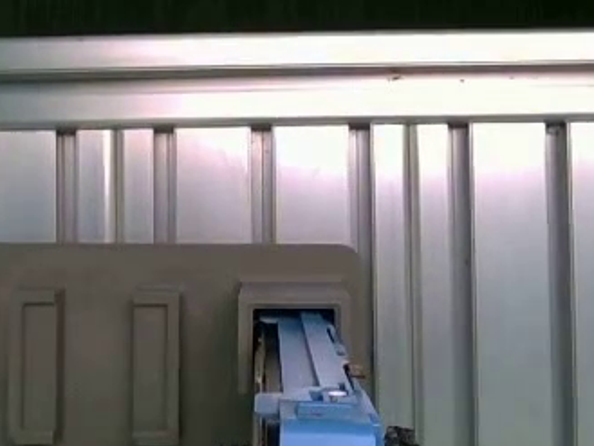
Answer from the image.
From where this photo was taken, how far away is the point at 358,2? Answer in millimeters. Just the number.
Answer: 1091
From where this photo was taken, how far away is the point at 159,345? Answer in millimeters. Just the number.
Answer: 273
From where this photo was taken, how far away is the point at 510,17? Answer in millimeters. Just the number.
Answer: 1101
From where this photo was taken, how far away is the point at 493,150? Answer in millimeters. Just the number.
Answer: 290
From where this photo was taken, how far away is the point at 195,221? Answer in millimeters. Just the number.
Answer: 287
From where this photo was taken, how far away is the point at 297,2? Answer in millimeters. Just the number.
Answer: 1088
